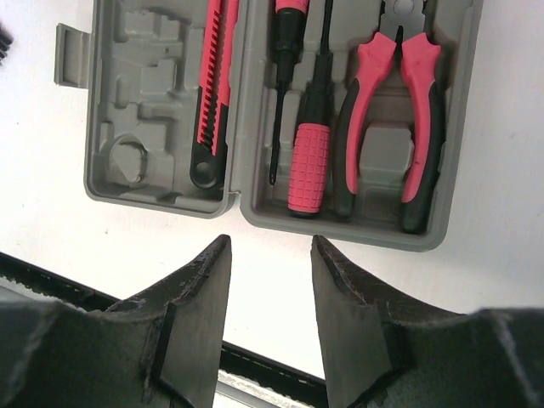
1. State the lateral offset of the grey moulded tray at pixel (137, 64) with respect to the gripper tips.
left by 10.0 centimetres
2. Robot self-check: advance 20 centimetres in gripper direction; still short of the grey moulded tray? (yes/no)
no
